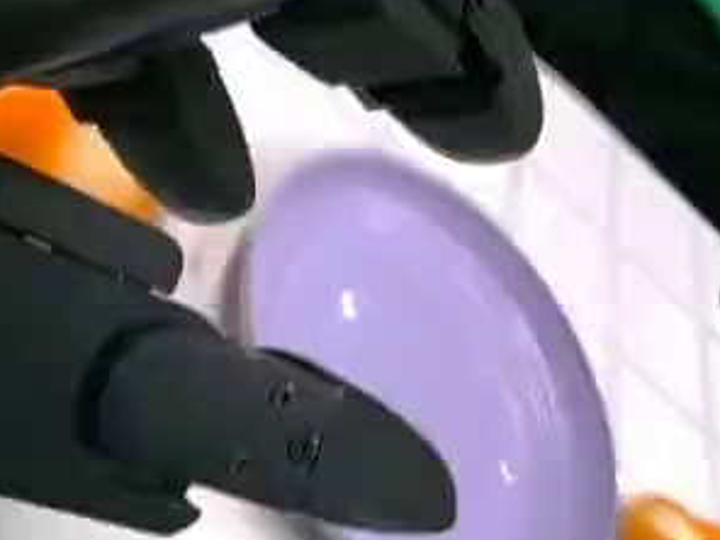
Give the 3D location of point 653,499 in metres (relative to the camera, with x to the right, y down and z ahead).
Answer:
(0.134, 0.106, 0.444)

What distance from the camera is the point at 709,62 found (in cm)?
81.0

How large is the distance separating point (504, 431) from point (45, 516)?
21.1 cm

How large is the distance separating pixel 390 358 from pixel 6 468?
301 mm

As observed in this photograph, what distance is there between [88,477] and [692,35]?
795mm

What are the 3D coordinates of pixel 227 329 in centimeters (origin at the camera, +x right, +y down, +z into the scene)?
(-4.7, 2.1, 34.2)

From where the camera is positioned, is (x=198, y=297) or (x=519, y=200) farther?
(x=519, y=200)

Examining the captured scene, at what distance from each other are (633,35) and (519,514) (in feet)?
1.753

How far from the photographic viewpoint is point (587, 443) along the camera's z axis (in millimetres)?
420

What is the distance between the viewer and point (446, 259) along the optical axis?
0.435 metres

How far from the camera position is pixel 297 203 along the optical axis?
0.374 meters

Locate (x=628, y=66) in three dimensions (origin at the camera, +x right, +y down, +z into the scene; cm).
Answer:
(23.2, -17.7, 82.4)

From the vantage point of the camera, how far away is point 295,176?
1.207 ft

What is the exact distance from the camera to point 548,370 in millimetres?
437

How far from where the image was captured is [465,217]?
0.437 meters

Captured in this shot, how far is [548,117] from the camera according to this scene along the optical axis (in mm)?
615

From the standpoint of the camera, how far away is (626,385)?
51.5 centimetres

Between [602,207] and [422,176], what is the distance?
0.218 m

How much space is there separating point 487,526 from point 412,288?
0.104 metres

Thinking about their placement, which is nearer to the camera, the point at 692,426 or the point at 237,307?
the point at 237,307
